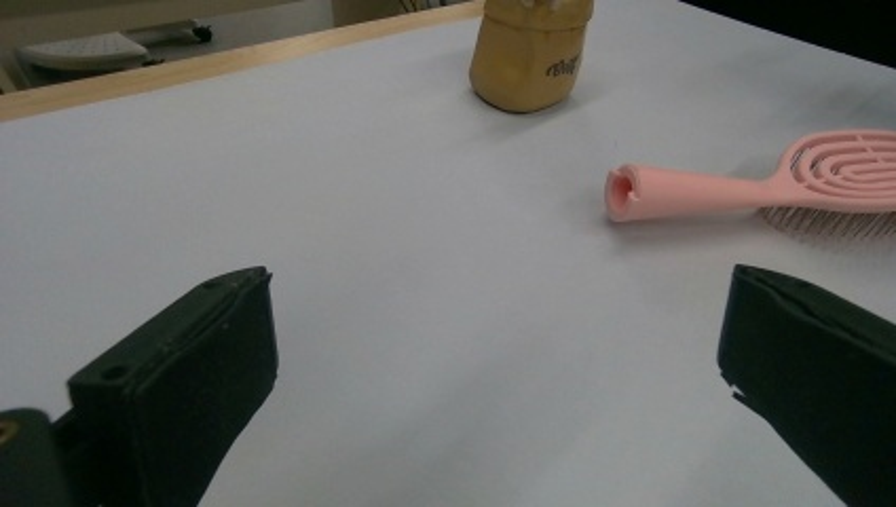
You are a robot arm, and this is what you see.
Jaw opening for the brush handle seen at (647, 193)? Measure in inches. It measures about 0.9 in.
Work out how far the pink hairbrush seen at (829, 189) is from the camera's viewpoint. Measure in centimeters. Around 24.6 cm.
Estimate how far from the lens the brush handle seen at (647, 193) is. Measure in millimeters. Depth: 231 mm.
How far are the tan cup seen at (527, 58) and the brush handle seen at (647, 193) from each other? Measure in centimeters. 14.1 cm or so.
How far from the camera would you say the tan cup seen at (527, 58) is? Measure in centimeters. Approximately 31.4 cm.
